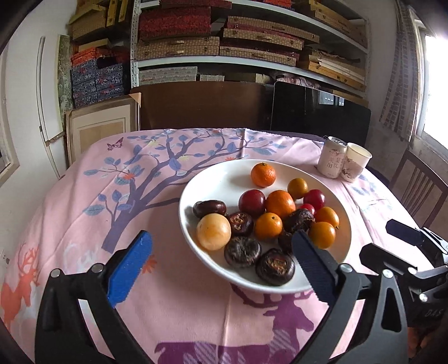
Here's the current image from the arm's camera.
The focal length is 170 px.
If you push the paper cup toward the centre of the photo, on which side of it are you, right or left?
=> right
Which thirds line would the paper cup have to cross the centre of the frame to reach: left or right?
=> left
